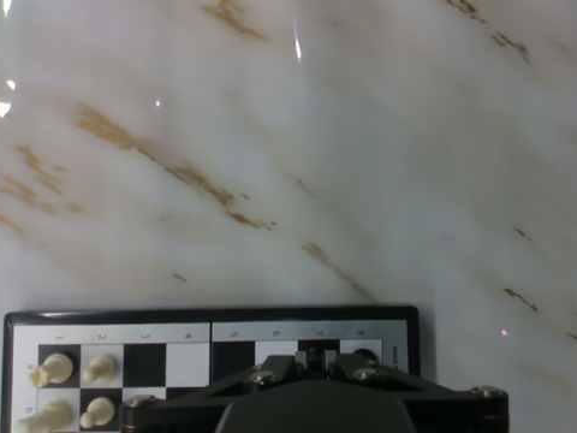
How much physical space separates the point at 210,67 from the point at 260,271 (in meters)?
0.12

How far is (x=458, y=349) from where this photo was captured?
297mm

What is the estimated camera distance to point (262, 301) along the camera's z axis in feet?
1.00

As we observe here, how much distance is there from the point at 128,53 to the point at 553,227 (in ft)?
0.86

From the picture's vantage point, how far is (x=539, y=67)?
12.02 inches

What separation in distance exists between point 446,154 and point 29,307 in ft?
0.81

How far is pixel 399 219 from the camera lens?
304 mm

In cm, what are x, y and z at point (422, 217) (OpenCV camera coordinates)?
(7.6, 0.0, 30.3)

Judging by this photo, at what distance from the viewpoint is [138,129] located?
12.46 inches

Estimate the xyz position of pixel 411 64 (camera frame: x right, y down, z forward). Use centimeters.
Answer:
(7.1, -8.8, 31.0)

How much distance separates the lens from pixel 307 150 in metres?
0.31

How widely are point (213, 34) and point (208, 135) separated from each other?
5.9 cm

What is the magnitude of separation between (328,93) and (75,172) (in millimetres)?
151

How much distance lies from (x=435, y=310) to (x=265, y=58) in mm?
173

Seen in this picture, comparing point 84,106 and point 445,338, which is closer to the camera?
point 445,338

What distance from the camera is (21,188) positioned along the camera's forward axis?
31.8 centimetres

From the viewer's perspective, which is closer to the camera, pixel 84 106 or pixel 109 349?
pixel 109 349

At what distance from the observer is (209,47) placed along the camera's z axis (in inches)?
12.47

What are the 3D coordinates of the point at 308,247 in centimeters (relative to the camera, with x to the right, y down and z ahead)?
(1.1, 1.7, 30.6)

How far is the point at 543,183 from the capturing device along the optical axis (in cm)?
30.1
